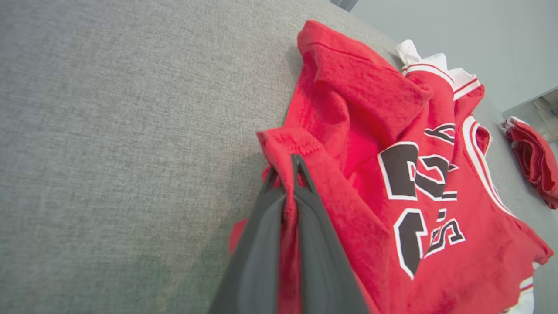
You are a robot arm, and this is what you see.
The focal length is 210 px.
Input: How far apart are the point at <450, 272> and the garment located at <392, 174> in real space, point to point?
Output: 0.101 meters
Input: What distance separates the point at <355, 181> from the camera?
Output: 0.158 meters
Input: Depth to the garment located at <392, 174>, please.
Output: 0.151 meters
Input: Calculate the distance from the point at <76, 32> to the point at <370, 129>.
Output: 0.212 meters
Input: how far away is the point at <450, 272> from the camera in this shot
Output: 0.164 meters
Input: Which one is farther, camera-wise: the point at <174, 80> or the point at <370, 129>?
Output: The point at <370, 129>
